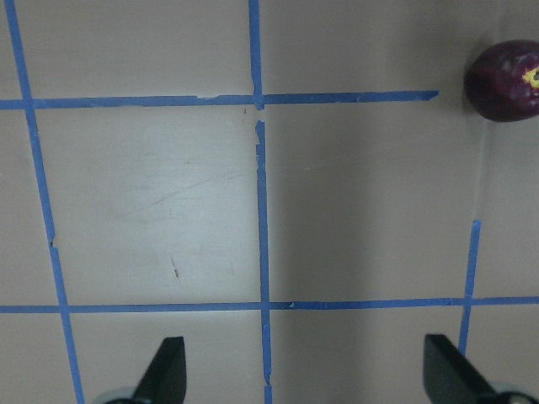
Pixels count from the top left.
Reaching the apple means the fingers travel 191 mm right, 147 mm up and 206 mm forward.
